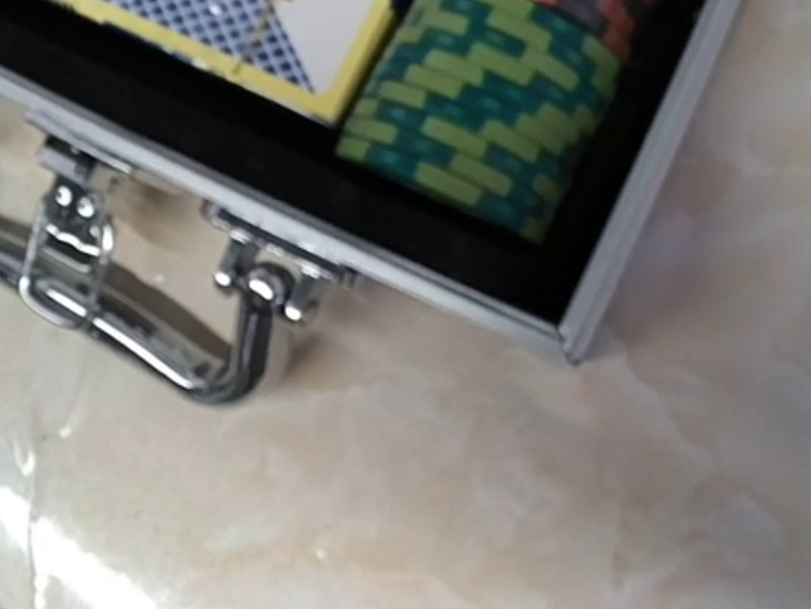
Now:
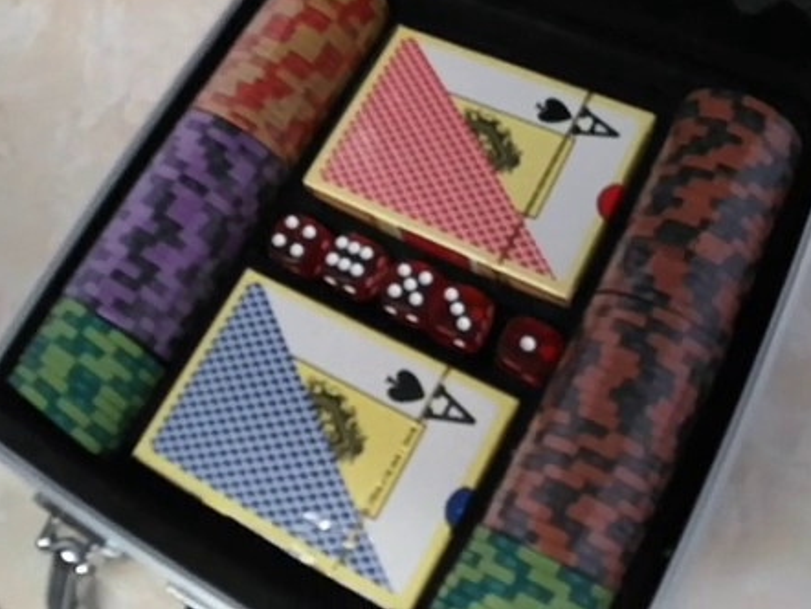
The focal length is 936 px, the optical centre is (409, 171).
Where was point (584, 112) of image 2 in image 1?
out of view
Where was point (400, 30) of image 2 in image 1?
out of view
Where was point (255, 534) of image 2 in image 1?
[138, 41]
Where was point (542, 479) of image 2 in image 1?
out of view
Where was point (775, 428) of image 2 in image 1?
out of view
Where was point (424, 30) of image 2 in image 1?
out of view
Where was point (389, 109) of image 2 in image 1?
out of view
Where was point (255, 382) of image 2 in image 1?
out of view
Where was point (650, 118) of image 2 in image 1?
out of view
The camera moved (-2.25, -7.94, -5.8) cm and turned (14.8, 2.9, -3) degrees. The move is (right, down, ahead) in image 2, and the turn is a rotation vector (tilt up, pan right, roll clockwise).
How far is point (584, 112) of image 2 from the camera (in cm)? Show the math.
In image 1: out of view, so can't triangulate
Estimated depth ~ 28.2 cm
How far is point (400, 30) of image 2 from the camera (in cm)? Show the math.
In image 1: out of view, so can't triangulate
Estimated depth ~ 30.9 cm
